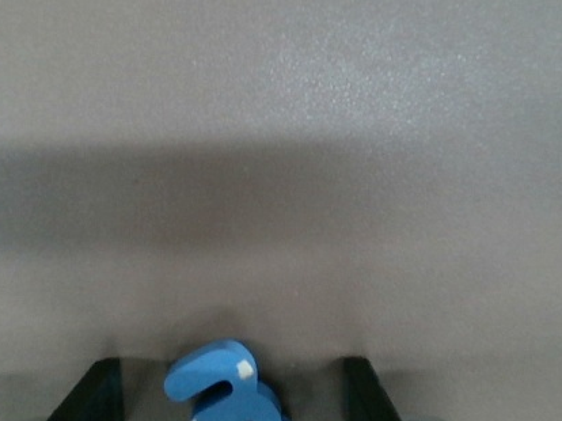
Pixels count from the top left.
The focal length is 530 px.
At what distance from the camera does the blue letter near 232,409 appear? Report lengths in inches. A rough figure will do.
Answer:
6 inches
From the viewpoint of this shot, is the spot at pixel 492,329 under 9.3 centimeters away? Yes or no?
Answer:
no
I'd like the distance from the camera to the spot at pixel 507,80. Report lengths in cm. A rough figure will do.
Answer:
14 centimeters
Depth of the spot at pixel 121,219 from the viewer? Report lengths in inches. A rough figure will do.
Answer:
6 inches
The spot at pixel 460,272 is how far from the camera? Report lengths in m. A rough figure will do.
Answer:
0.15 meters
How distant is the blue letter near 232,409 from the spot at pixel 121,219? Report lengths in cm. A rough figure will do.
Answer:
6 centimeters
